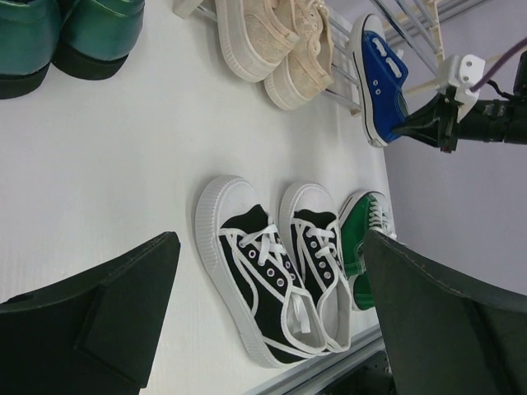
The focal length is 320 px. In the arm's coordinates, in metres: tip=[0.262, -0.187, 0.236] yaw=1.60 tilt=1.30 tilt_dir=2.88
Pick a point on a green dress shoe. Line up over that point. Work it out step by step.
Green dress shoe: pixel (30, 24)
Where the gripper would land: (100, 268)
Offset right in the image ≈ -0.099 m
Offset up in the image ≈ 0.146 m
Image right, in the arm's axes = (cos(yaw), sin(yaw)) = (cos(1.60), sin(1.60)) = (-0.029, 1.000)
Image up, in the arm's axes = (-sin(yaw), cos(yaw)) = (-1.000, -0.029)
Move = offset right · image right + offset up · image up = -0.099 · (-0.029, 1.000) + 0.146 · (-1.000, -0.029) = (-0.143, -0.103) m
Target = tip + move = (0.262, -0.187) + (-0.143, -0.103) = (0.119, -0.290) m
Length of the move = √((-0.143)² + (-0.103)²) = 0.176 m
Lined up before moving (within 0.02 m)? 0.176 ≥ 0.02, so no
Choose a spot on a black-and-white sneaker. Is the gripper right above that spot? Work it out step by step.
Black-and-white sneaker: pixel (253, 273)
Where the gripper would land: (100, 268)
Offset right in the image ≈ 0.144 m
Offset up in the image ≈ 0.001 m
Image right, in the arm's axes = (cos(yaw), sin(yaw)) = (cos(1.60), sin(1.60)) = (-0.029, 1.000)
Image up, in the arm's axes = (-sin(yaw), cos(yaw)) = (-1.000, -0.029)
Move = offset right · image right + offset up · image up = 0.144 · (-0.029, 1.000) + 0.001 · (-1.000, -0.029) = (-0.005, 0.144) m
Target = tip + move = (0.262, -0.187) + (-0.005, 0.144) = (0.257, -0.043) m
Length of the move = √((-0.005)² + 0.144²) = 0.144 m
Lined up (within 0.02 m)? 0.144 ≥ 0.02, so no
